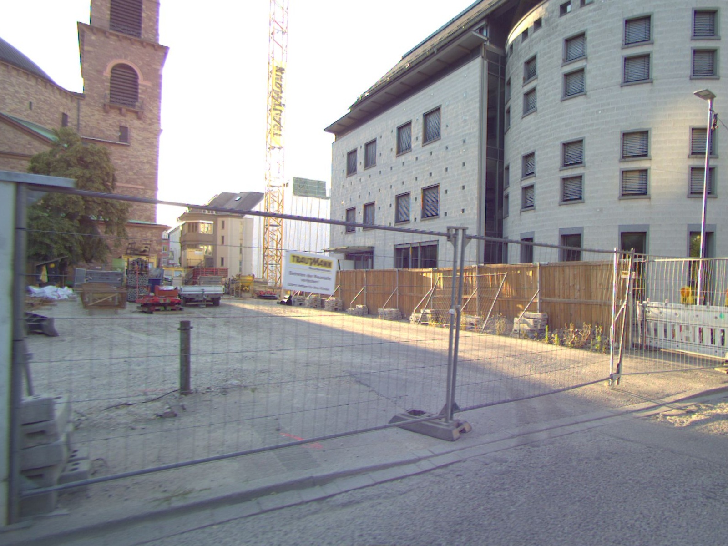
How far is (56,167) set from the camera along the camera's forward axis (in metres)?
32.2

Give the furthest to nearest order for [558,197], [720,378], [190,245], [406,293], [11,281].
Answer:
[190,245] → [406,293] → [558,197] → [720,378] → [11,281]

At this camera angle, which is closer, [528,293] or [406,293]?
[528,293]

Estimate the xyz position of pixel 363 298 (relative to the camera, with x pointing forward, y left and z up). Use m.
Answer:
(21.03, -0.01, -1.15)

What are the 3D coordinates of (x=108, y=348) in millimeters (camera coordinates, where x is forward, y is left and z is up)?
(8514, 4727, -1353)

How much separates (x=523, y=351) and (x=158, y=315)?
11854 mm

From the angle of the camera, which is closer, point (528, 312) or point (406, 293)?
point (528, 312)

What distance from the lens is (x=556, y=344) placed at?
979 centimetres

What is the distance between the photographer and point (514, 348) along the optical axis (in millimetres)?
8977

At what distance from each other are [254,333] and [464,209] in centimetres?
1194

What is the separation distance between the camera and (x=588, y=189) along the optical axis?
49.4 feet

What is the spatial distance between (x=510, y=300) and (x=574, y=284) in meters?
2.21

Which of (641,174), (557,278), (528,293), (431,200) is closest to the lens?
(557,278)

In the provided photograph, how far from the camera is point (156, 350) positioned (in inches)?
325

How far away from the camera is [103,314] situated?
601 inches

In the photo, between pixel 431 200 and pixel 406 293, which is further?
pixel 431 200

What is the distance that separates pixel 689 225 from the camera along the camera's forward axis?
45.4 ft

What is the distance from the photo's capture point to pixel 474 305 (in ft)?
47.4

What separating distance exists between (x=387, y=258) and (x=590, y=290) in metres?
14.7

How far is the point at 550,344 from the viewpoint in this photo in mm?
9984

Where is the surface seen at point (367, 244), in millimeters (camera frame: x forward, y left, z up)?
(26726, -267, 1655)

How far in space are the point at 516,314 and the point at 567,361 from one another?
3854 millimetres

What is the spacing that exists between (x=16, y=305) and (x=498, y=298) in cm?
1260
